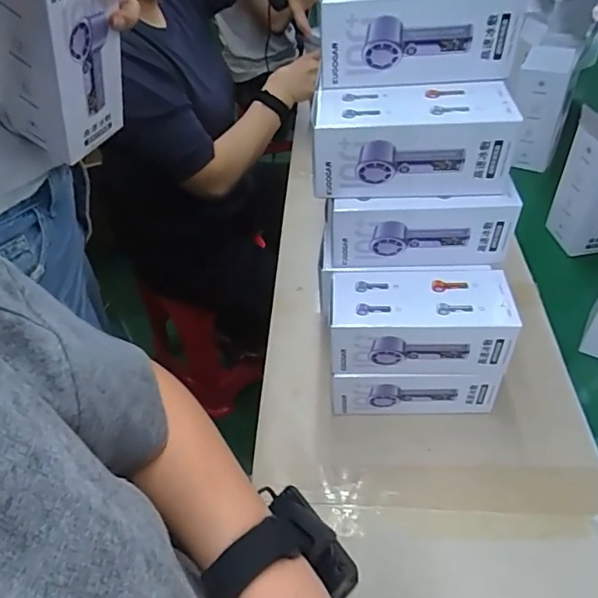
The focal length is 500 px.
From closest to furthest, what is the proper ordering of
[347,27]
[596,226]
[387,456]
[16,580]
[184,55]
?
[16,580]
[347,27]
[387,456]
[596,226]
[184,55]

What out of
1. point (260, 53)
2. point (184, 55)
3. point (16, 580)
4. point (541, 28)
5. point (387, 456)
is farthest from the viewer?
point (260, 53)

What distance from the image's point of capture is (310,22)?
89.9cm

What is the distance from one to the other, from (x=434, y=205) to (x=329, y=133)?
114 millimetres

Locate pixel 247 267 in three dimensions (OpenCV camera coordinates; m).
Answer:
(-0.123, -0.076, 1.185)

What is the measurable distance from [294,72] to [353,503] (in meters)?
0.758

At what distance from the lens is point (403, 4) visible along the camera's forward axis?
15.22 inches

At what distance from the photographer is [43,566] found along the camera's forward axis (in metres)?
0.152

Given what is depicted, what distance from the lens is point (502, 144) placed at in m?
0.397

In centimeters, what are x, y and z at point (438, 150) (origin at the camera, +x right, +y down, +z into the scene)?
(11.4, -12.1, 40.2)

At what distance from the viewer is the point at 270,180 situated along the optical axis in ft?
3.512

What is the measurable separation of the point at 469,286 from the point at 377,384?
0.130 m

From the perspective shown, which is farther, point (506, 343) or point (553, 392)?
point (553, 392)

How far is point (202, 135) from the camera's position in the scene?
813mm

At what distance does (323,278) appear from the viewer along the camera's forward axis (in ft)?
1.613

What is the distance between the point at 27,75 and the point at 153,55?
466 mm

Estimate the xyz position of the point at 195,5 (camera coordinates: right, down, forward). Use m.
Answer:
(-0.206, -0.582, 0.968)

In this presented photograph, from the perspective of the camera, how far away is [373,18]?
402 mm

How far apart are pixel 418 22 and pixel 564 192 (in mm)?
380

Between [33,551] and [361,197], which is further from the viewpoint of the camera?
[361,197]

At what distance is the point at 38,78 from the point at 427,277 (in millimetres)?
365

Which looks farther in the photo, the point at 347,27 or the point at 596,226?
the point at 596,226

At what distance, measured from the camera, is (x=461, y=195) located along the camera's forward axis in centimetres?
43.6
